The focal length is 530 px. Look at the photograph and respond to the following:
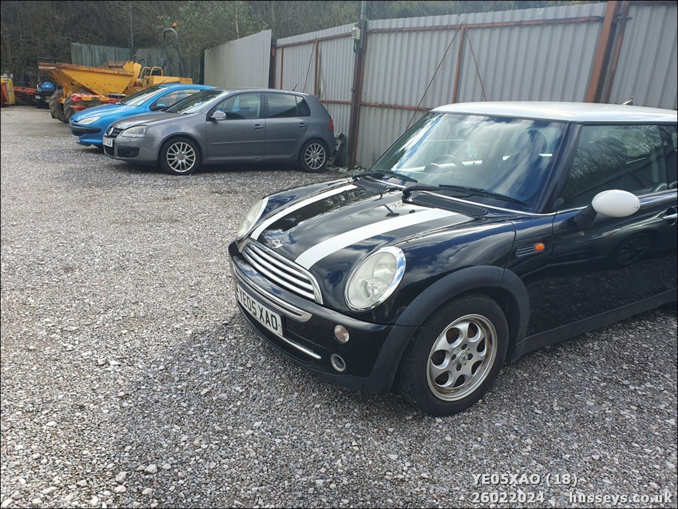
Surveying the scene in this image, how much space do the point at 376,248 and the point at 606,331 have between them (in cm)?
221

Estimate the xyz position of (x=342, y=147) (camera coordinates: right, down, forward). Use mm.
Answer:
(75, -2156, 10641)

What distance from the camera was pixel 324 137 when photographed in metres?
9.91

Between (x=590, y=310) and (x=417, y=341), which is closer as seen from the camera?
(x=417, y=341)

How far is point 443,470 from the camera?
2385mm

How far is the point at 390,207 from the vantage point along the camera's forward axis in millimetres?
3008

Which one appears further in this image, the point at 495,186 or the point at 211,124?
the point at 211,124

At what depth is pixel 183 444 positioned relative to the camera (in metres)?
2.52

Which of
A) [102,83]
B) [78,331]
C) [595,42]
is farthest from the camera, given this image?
[102,83]

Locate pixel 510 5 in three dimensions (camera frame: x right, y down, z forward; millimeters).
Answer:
(8328, -12069, 25516)

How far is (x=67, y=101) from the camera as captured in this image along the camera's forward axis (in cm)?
1600

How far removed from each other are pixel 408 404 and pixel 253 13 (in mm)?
22187

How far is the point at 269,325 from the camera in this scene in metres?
2.79

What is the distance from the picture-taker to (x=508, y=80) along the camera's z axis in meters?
7.29

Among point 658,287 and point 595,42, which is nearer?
point 658,287

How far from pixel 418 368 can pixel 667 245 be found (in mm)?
2152

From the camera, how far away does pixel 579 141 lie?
304 cm

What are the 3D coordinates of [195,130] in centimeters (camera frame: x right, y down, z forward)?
(-242, -209, 887)

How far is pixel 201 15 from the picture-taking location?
20.5 m

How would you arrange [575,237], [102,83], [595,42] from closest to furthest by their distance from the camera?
[575,237] → [595,42] → [102,83]

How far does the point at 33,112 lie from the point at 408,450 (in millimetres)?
25290

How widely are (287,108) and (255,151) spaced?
0.99 meters

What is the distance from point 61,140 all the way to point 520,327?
13660 mm
